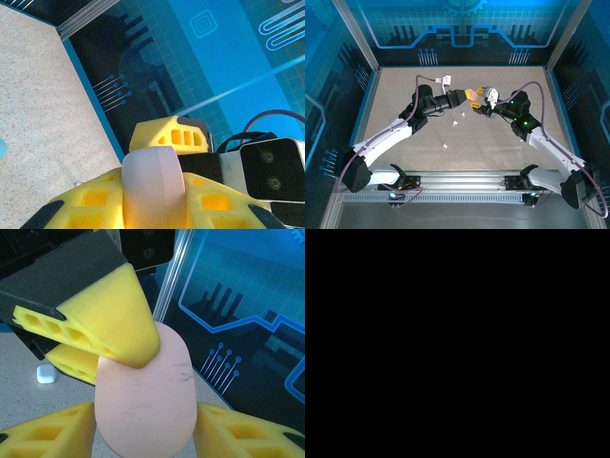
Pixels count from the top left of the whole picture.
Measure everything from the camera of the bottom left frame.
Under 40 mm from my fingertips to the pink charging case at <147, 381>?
Yes.
